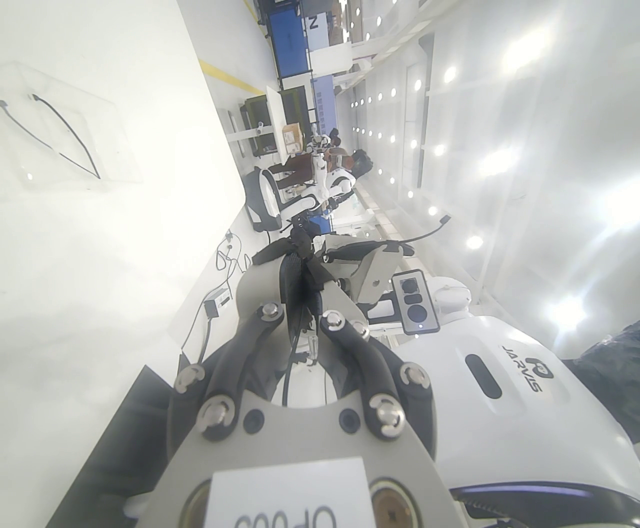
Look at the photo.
> Is it more than 7 m from the camera to point (254,90)? Answer yes or no.
no
> Is it more than 2 m from the camera to point (519,265)? Answer yes or no.
yes
> Is it more than 1 m from the camera to point (176,124)? Answer yes or no.
no
> Is it more than 0.8 m from the camera to point (171,104)? Answer yes or no.
no
> Is it more than 6 m from the camera to point (540,48)? Answer yes or no.
no
> Is it more than 4 m from the camera to point (385,28)? Answer yes or no.
yes
> Camera distance of point (548,208) (metres)?
3.14
> Work out how far point (548,208) is from point (540,48). Answer in metres.
2.10
